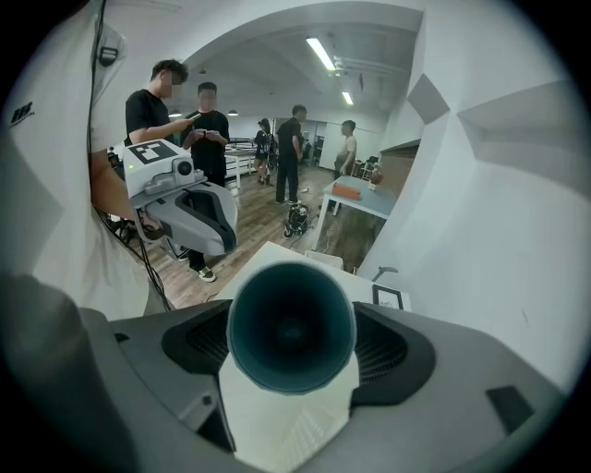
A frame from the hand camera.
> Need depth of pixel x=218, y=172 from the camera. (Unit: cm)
128.1 centimeters
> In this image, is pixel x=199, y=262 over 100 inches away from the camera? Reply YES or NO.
NO
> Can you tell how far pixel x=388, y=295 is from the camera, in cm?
40.8 centimeters
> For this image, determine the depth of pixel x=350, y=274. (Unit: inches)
19.2 inches
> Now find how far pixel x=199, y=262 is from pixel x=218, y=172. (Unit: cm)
93.1 centimeters
